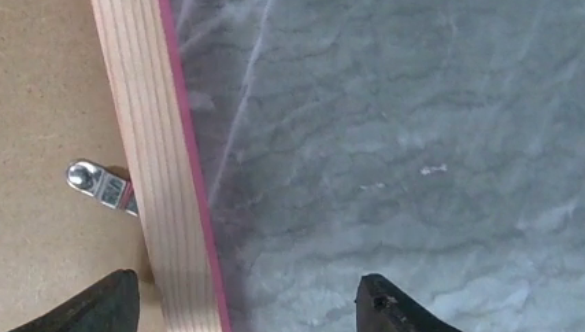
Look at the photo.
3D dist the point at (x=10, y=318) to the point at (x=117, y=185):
5.2 cm
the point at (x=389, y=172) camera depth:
16.5 cm
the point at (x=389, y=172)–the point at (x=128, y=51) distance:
7.5 cm
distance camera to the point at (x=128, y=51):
14.2 cm
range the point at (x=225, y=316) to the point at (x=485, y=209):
8.0 cm
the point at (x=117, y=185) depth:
15.9 cm
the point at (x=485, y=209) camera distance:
17.0 cm
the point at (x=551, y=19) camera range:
15.7 cm
